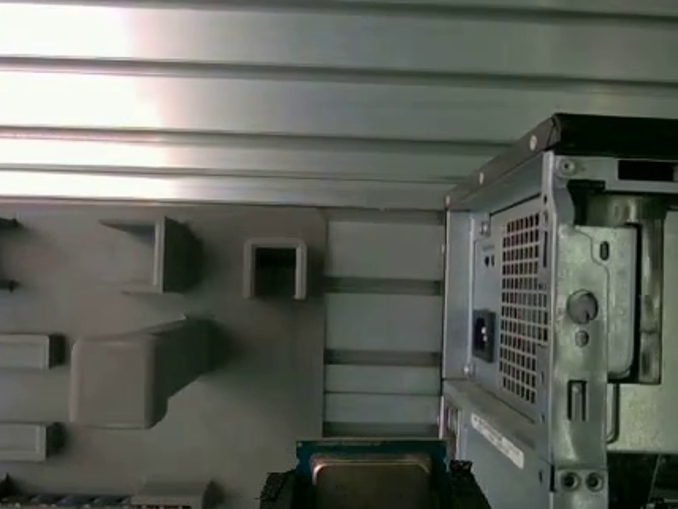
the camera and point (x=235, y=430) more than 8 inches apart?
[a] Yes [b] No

[a]

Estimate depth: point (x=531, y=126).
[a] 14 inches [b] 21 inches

[a]

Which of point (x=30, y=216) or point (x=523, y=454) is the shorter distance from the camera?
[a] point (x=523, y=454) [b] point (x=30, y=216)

[a]

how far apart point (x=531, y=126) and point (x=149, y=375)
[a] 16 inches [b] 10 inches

[b]

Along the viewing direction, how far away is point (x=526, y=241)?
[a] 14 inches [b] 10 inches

[b]

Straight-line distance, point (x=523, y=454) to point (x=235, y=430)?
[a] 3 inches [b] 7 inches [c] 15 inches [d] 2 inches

[b]

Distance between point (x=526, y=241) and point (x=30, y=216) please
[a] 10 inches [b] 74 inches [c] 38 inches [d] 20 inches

[a]

